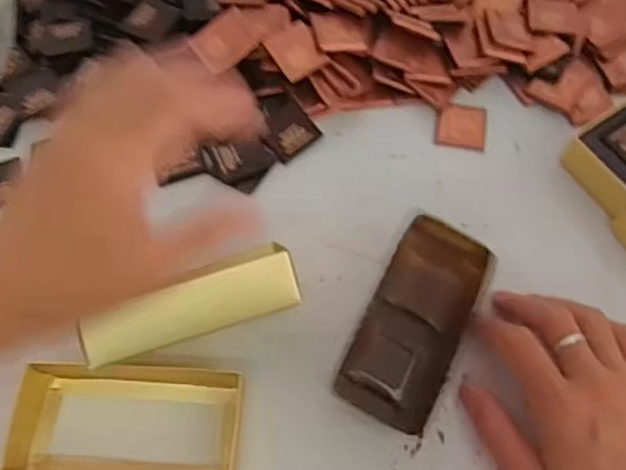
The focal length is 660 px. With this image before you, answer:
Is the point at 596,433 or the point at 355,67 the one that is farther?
the point at 355,67

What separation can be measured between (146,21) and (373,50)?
15.9cm

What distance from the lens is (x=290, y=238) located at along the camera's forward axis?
41.4 cm

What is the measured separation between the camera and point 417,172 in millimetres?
440

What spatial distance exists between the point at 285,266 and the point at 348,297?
6.6 cm

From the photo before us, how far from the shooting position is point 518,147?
445mm

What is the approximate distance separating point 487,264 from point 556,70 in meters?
0.167

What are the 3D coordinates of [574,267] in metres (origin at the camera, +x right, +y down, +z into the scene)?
(0.161, 0.019, 0.407)

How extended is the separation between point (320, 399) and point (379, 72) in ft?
0.723

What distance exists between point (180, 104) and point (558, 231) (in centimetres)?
25.8

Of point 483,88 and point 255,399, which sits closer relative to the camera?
point 255,399

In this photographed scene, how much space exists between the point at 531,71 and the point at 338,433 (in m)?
0.278

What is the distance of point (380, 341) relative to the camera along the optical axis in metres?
0.371

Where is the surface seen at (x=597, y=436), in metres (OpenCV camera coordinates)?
(0.138, 0.097, 0.324)

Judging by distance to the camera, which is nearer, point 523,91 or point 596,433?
point 596,433

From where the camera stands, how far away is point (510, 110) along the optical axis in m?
0.456

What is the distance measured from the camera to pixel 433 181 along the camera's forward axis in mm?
437

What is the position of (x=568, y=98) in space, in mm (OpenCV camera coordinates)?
(178, -96, 456)

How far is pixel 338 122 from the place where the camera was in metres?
0.455

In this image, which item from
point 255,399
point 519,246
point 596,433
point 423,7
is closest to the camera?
point 596,433

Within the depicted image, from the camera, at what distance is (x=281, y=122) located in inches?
17.54

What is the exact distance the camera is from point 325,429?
37.1 centimetres

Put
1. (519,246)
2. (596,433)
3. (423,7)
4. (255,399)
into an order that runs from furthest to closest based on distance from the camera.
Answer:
(423,7), (519,246), (255,399), (596,433)
